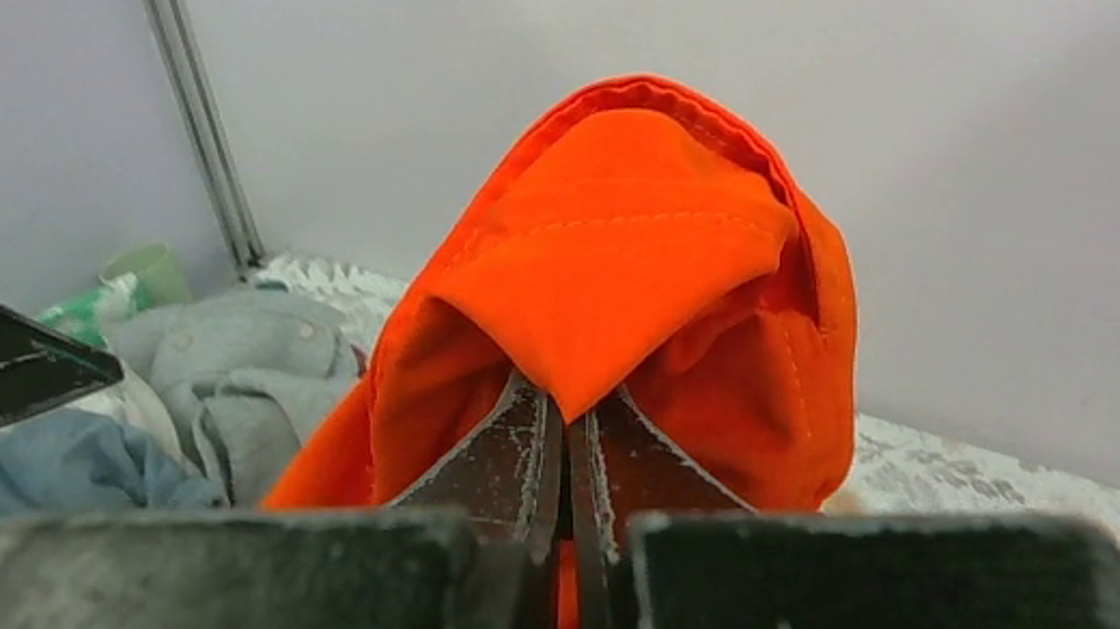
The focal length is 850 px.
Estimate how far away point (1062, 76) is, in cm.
61.4
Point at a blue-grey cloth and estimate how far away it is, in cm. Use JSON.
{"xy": [72, 462], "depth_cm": 57.5}
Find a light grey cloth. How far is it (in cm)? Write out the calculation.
Pixel: (248, 367)
Edge pixels: (175, 419), (336, 310)
Size in pixels = √((336 − 175)² + (419 − 310)²) = 194 px
Physical size ≈ 17.3 cm
Distance = focal length × physical size / size in pixels = 850 × 17.3 / 194 = 75.8 cm
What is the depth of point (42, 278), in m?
0.868
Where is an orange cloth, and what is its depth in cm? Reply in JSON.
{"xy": [640, 248], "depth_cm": 11.8}
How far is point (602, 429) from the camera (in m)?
0.101
